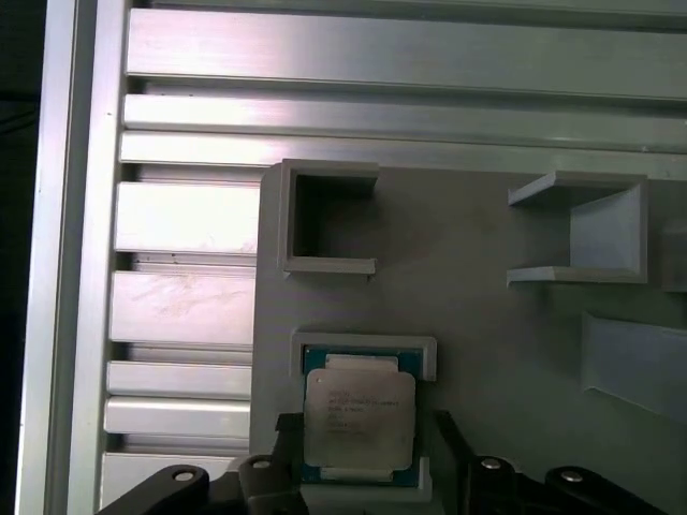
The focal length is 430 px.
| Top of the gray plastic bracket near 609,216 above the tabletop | 1.9 in |
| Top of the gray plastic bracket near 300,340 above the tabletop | 0.8 in |
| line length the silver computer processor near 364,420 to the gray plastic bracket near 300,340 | 1.6 in |
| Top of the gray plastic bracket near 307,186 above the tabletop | 1.9 in |
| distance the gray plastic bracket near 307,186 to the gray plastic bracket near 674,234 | 6.2 in |
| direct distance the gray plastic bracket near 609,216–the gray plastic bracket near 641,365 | 2.2 in |
